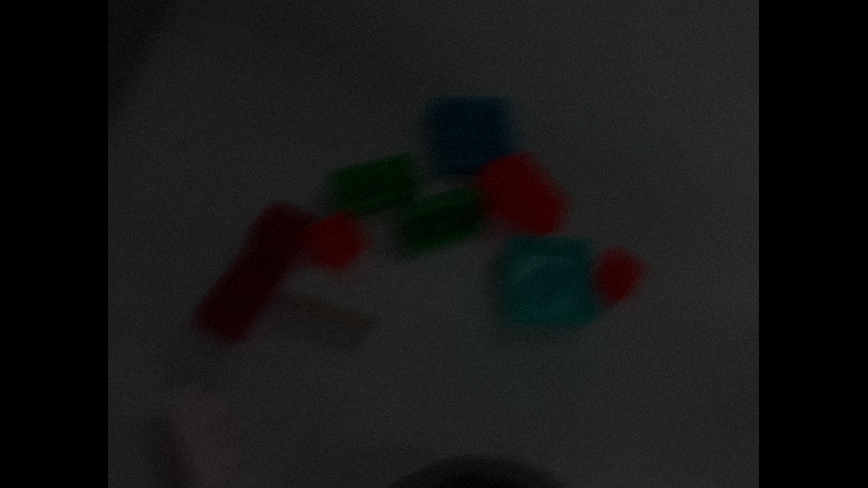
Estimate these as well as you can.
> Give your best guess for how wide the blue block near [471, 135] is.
3.3 cm
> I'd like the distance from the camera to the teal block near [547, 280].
23.0 cm
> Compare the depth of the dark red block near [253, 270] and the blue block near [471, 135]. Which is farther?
the blue block
